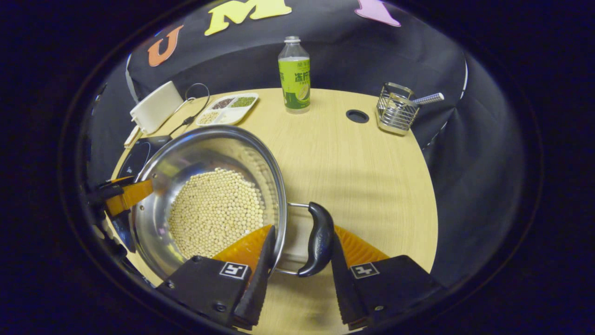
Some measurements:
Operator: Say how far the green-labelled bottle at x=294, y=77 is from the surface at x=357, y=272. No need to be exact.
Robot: Roughly 33 cm.
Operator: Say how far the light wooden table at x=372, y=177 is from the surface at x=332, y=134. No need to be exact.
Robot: Roughly 12 cm.
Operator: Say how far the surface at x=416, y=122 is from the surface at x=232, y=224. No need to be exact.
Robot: Roughly 82 cm.
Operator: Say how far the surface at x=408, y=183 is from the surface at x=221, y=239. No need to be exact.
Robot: Roughly 32 cm.
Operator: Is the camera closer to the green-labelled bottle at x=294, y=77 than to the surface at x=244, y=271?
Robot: No.
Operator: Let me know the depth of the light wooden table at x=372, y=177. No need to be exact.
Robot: Roughly 23 cm.
